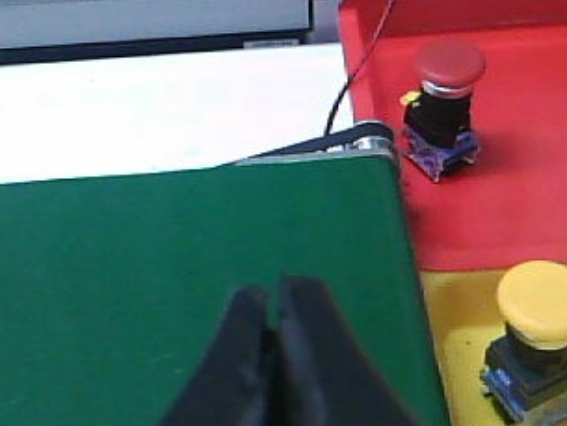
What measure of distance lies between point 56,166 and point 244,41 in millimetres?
166

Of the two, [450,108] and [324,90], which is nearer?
[450,108]

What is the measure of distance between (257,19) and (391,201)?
0.249 m

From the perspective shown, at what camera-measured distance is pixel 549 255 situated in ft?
1.443

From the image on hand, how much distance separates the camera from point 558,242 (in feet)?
1.584

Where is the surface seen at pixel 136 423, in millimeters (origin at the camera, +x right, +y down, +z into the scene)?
(-56, 79, 357)

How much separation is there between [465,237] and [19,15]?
1.106ft

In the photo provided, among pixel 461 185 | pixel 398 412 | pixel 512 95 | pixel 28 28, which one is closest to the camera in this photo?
pixel 398 412

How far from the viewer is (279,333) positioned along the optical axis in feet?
0.338

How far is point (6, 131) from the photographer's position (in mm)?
584

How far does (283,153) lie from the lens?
46.4 centimetres

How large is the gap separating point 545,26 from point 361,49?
140 millimetres

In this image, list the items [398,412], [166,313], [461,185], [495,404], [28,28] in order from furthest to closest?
1. [28,28]
2. [461,185]
3. [495,404]
4. [166,313]
5. [398,412]

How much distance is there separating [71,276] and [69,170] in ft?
0.524

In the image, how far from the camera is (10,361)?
1.248 feet

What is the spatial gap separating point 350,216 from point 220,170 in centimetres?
7.1

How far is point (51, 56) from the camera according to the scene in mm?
638

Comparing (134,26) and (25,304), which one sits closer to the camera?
(25,304)

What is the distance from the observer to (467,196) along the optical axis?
0.513m

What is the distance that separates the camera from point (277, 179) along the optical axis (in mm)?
438

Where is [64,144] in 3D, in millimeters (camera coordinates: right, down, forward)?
(-138, -43, 572)

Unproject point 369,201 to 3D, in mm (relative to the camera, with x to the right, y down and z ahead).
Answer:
(40, -5, 424)

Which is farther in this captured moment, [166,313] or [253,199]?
[253,199]
